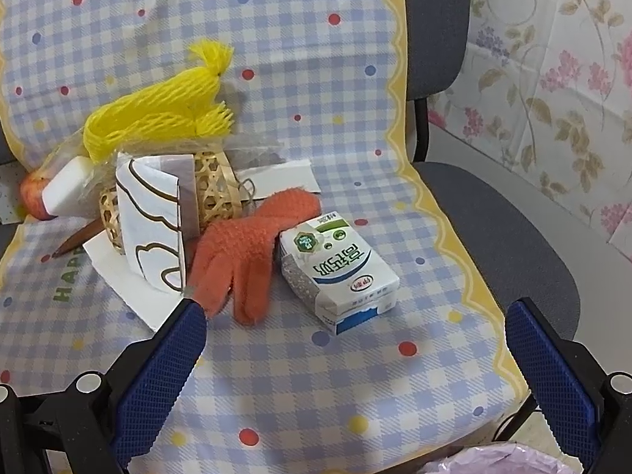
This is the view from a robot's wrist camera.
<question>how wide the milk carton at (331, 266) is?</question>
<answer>Close to 0.079 m.</answer>
